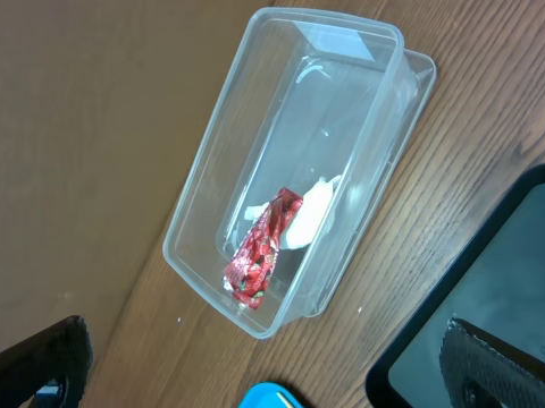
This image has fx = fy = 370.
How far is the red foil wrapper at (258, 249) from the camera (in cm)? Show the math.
Actual span ≈ 13.1 cm
Endpoints: (237, 297), (287, 189)
Span in the image = √((287 - 237)² + (297 - 189)²) = 119 px
Distance from the camera = focal length · actual span / span in the image = 370 · 13.1 / 119 = 40.7 cm
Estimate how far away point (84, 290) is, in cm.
57.1
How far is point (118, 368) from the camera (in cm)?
64.7
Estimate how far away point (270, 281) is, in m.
0.467
